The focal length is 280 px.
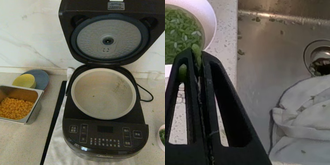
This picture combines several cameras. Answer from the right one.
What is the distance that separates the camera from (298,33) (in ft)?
2.11

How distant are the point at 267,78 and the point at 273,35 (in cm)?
10.1

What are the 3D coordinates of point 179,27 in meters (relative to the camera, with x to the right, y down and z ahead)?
(-0.076, -0.063, 0.311)

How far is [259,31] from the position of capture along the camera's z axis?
24.49 inches

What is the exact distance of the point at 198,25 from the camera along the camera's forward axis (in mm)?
317

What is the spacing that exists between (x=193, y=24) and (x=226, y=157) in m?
0.26

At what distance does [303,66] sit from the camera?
24.18 inches

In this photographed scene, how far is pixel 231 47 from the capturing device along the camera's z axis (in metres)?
0.35

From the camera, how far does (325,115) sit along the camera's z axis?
54.3cm

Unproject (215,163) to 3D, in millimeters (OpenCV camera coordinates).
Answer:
(-9, 21, 76)

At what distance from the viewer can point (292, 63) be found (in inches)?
23.99

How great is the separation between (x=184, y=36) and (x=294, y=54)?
13.73 inches

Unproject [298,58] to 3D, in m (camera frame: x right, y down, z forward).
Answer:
(0.098, -0.050, 0.618)

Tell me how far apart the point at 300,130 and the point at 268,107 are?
2.72 inches

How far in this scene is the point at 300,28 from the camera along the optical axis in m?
0.65

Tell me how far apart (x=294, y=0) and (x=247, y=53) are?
146 mm

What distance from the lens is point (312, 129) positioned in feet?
1.75
